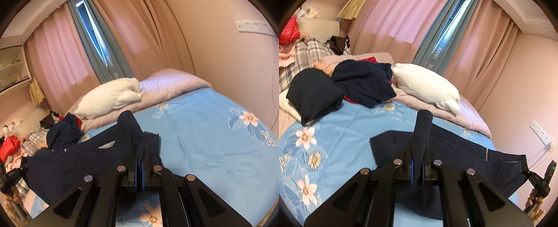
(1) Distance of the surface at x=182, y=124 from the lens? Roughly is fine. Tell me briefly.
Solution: About 46 centimetres from the camera.
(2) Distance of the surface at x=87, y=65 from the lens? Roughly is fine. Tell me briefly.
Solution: About 117 centimetres from the camera.
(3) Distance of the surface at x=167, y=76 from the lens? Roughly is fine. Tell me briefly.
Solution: About 90 centimetres from the camera.
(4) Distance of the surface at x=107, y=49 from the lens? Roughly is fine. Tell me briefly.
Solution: About 107 centimetres from the camera.
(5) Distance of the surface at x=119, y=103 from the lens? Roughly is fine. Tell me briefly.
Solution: About 71 centimetres from the camera.
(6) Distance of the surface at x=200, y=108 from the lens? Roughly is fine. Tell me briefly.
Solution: About 48 centimetres from the camera.
